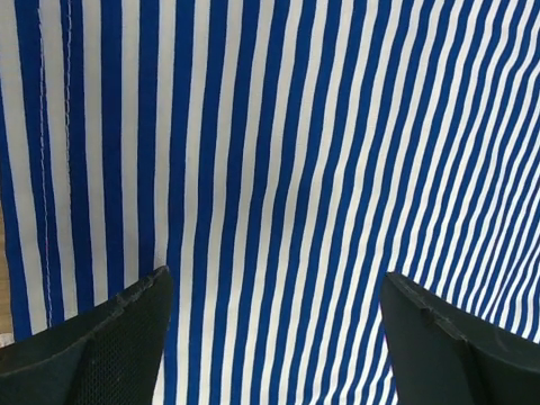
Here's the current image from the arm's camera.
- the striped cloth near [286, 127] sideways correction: Right 3 mm.
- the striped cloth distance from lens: 154 mm.
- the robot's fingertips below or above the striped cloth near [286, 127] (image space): Below.
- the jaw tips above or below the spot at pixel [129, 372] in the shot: Above.
